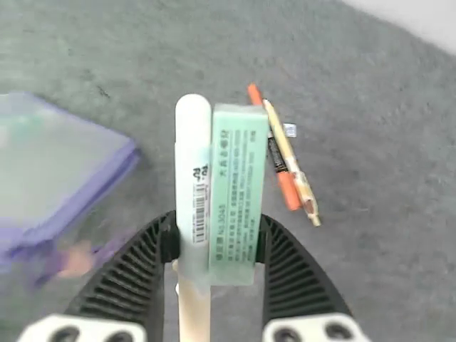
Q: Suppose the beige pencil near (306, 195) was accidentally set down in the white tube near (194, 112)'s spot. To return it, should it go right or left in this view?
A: Right.
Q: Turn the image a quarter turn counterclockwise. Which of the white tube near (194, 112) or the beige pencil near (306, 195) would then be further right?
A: The beige pencil.
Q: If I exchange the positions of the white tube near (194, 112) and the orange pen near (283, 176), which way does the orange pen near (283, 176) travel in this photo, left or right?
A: Left.
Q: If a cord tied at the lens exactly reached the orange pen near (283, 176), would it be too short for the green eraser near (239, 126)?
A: No.
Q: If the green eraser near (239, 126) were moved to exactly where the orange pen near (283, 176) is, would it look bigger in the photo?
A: No.
